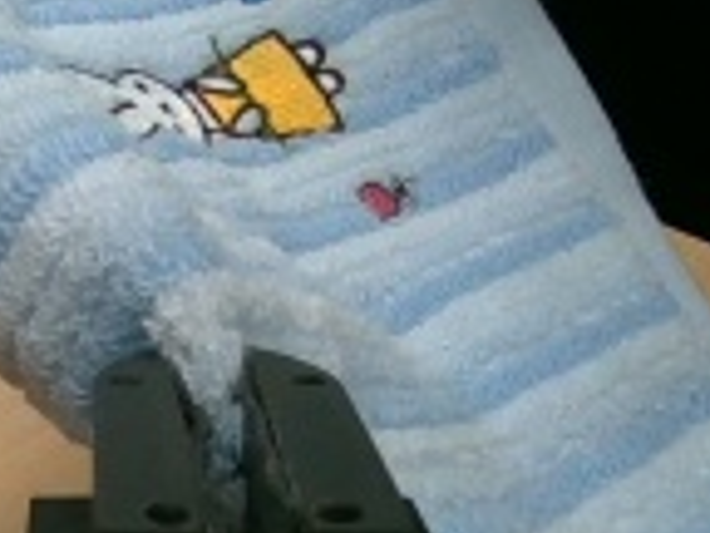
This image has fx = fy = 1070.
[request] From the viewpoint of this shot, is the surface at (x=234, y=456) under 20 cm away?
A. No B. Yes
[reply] B
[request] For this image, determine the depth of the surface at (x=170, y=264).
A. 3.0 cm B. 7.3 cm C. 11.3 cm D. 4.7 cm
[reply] C
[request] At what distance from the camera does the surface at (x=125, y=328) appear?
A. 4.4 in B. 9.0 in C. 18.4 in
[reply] A
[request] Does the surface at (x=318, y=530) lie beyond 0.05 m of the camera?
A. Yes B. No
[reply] A
